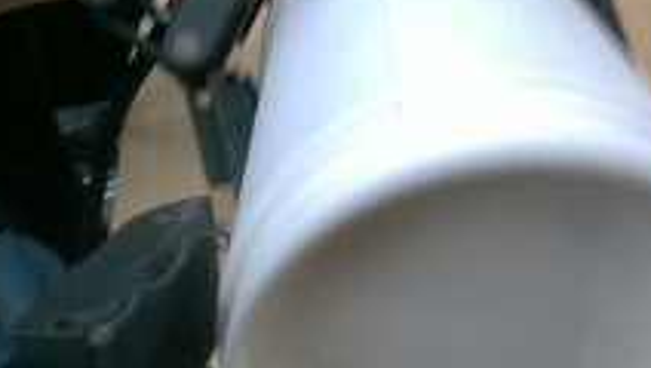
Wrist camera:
**Could you check if the cup at pixel x=486, y=292 is closer to the camera than 0.1 m? True or false?**
true

**Could you check which is nearer to the camera, point x=563, y=277 or point x=170, y=179?**
point x=563, y=277

**Which of the two, point x=136, y=26 or point x=502, y=130, is further from the camera?**
point x=136, y=26

**depth from camera for point x=274, y=222
Use m.**
0.07

**Work out how far point x=287, y=335 is from the camera's viewpoint. Use m.**
0.07

